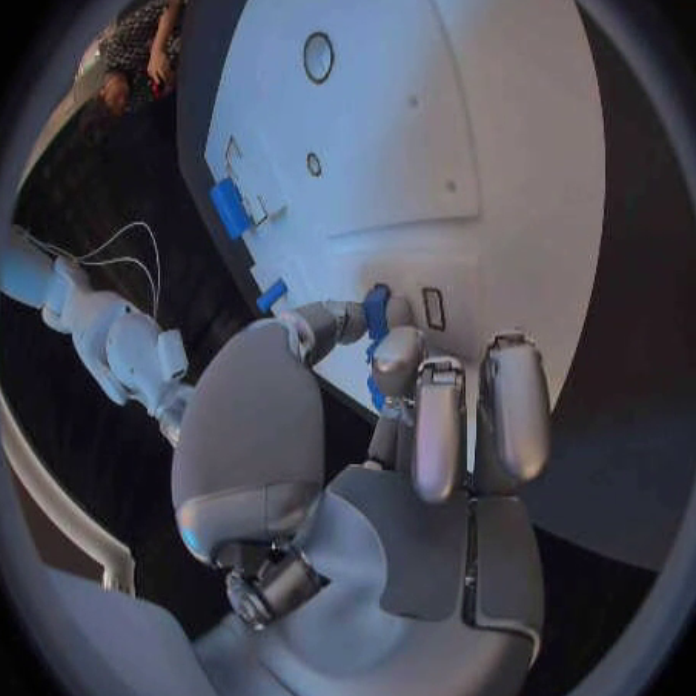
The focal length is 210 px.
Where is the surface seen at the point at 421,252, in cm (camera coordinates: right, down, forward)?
(3.9, -4.0, 10.2)

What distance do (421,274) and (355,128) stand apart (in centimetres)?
7.1

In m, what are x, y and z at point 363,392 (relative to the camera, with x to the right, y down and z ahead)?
(0.021, 0.049, 0.286)

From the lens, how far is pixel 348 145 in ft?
0.29

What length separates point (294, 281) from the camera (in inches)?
8.76

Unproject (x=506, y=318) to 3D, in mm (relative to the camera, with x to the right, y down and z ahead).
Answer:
(81, -12, 89)

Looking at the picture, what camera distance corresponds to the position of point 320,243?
156 millimetres

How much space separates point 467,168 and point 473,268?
3.9cm

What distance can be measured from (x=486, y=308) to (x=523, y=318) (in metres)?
0.02

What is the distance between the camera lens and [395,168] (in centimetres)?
8.2

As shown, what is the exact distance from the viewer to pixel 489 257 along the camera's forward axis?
0.262ft

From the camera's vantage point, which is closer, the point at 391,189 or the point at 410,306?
the point at 391,189

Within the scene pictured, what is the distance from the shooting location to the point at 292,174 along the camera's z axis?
0.419 ft

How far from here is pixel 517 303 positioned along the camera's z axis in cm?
8.1

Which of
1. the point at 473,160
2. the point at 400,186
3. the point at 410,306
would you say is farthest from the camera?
the point at 410,306

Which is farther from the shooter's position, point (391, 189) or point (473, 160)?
point (391, 189)

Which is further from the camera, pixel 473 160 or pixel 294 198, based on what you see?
pixel 294 198

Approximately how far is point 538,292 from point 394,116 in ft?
0.30

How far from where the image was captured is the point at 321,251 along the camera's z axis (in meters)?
0.16

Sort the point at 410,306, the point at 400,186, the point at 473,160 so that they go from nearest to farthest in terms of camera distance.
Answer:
1. the point at 473,160
2. the point at 400,186
3. the point at 410,306

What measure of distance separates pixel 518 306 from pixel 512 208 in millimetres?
39

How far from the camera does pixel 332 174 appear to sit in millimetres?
106

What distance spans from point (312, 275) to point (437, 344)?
4.79 inches
